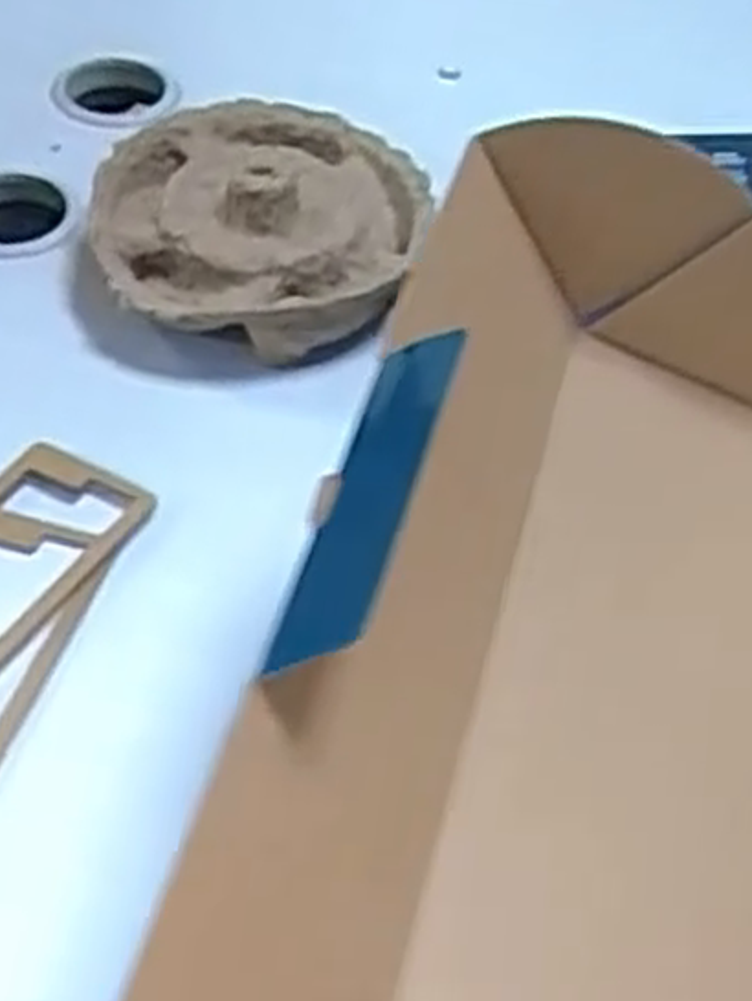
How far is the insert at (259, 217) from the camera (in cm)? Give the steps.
Endpoints: (86, 213), (432, 213)
Actual span ≈ 17.0 cm
Apparent span = 432 - 86 = 346 px
Focal length ≈ 1420 px
Depth = focal length × actual span / apparent span = 1420 × 17.0 / 346 = 69.8 cm
